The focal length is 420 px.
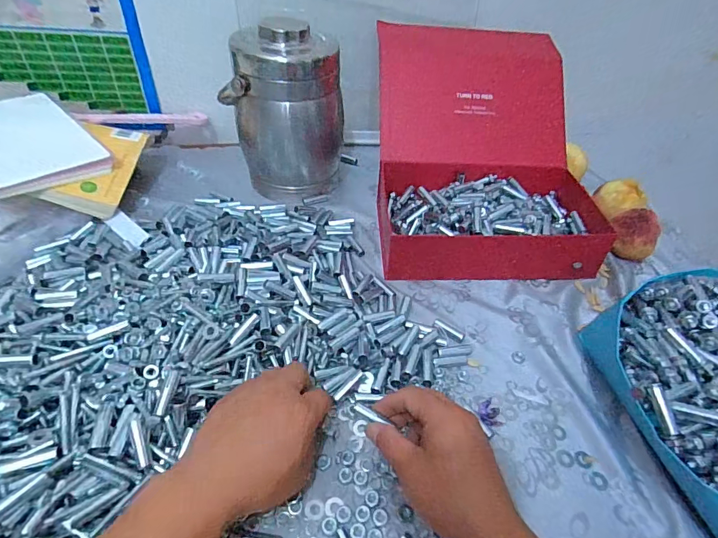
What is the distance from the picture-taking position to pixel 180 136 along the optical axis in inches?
31.75

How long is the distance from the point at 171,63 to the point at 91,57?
115 millimetres

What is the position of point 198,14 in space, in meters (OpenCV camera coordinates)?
(-0.252, -0.402, 0.685)

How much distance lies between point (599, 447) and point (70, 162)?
2.416 feet

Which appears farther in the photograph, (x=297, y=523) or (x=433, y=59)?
(x=433, y=59)

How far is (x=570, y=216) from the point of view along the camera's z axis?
608 millimetres

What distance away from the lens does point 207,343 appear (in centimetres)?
42.4

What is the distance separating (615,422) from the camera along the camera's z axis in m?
0.418

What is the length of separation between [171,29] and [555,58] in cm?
62.3

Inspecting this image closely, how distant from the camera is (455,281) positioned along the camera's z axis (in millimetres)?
571

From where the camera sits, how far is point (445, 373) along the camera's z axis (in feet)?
1.494

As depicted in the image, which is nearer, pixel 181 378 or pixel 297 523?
pixel 297 523

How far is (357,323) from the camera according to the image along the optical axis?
47.8 centimetres

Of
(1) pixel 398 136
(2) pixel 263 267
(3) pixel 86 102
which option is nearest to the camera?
(2) pixel 263 267

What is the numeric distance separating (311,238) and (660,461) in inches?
18.15

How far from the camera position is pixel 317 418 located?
1.127ft

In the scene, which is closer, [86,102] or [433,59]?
[433,59]

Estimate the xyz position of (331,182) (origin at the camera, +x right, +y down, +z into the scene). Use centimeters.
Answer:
(-4.5, -14.5, 71.3)

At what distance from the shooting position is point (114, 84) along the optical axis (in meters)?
0.730

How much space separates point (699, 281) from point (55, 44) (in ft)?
3.095

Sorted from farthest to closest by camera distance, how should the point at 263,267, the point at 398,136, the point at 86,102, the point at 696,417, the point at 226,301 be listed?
the point at 86,102
the point at 398,136
the point at 263,267
the point at 226,301
the point at 696,417

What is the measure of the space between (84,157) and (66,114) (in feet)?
0.325

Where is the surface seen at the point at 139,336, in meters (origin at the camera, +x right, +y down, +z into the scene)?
(-0.217, 0.067, 0.433)
